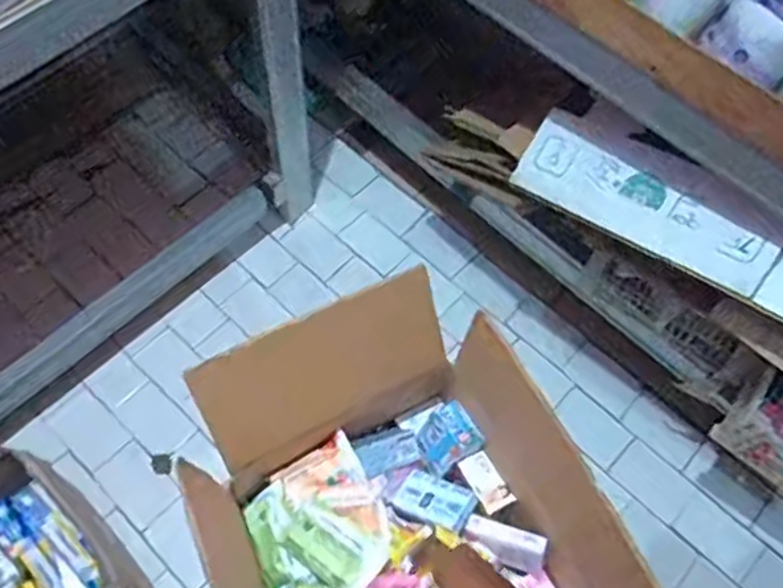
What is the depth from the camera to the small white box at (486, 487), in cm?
78.7
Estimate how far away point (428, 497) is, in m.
0.778
